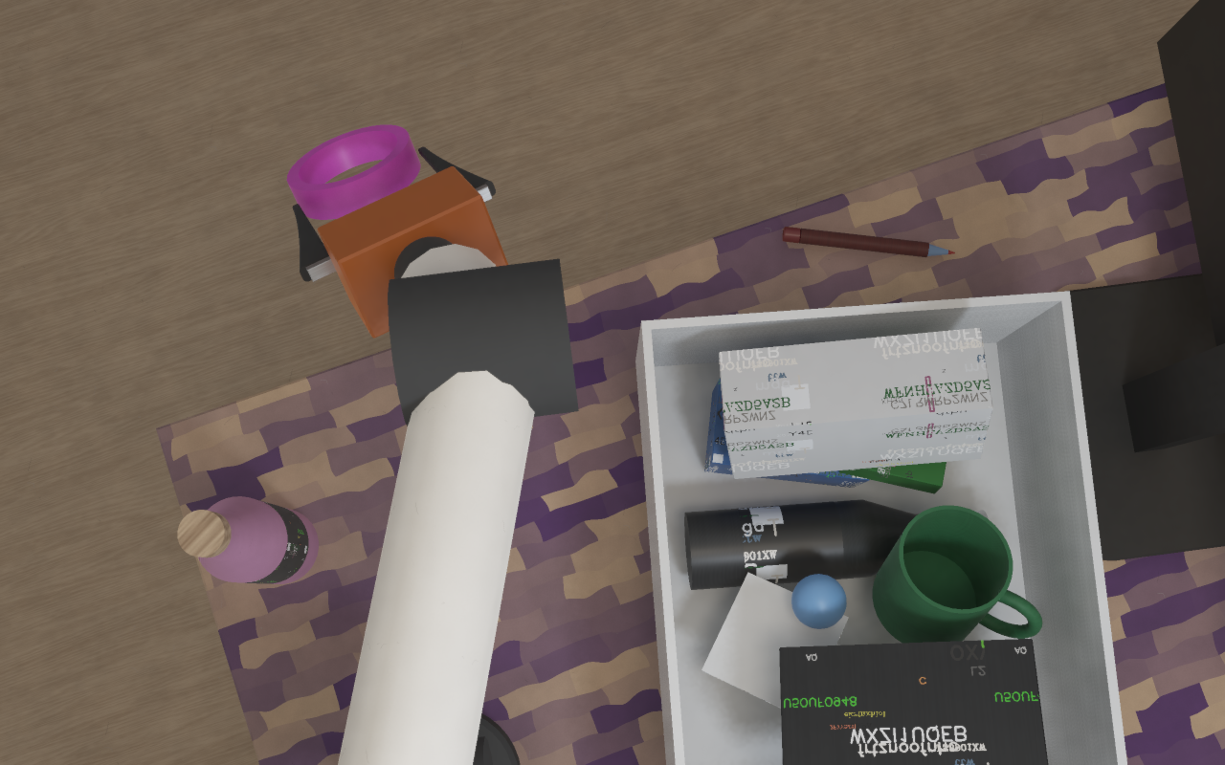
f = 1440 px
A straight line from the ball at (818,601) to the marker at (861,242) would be 311mm long.
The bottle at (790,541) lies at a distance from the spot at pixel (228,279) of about 1232mm.
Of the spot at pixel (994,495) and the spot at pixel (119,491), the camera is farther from the spot at pixel (119,491).
